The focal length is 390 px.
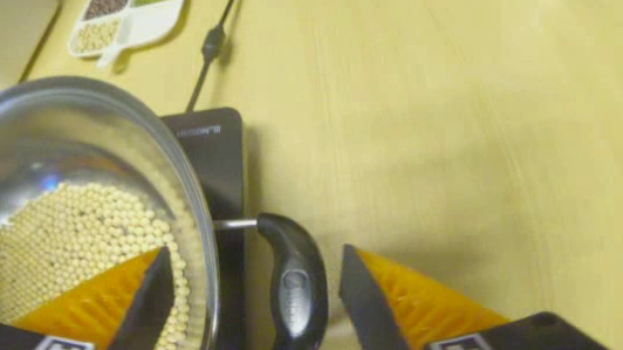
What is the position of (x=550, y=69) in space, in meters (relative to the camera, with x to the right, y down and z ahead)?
(0.244, -0.101, 0.308)

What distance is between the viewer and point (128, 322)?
0.315 feet

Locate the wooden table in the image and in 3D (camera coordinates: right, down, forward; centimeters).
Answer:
(502, 139), at (16.3, -2.5, 28.9)

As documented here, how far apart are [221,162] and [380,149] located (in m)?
0.128

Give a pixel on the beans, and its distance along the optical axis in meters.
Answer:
(59, 238), 0.223 meters

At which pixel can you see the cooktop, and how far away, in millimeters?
[211, 139], 255 millimeters

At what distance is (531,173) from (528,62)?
13.2cm

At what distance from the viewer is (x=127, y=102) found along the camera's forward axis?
17.3 cm

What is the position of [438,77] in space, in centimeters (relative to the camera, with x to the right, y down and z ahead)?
(11.9, -9.5, 32.1)

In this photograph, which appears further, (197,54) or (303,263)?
(197,54)

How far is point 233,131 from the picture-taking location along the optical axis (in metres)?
0.257

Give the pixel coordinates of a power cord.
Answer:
(213, 43)

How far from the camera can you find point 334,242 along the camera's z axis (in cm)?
27.5

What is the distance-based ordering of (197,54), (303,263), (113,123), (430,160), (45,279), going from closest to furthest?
1. (303,263)
2. (113,123)
3. (45,279)
4. (430,160)
5. (197,54)

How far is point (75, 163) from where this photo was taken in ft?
0.743

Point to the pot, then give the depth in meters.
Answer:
[24,139], 0.209 meters

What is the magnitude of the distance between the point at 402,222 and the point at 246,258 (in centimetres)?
11.8

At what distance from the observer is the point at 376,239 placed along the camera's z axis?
273 millimetres

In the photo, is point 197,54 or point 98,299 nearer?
point 98,299

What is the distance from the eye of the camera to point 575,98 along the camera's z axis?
0.292 metres

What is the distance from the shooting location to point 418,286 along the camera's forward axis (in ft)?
0.419

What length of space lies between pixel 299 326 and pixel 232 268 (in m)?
0.094
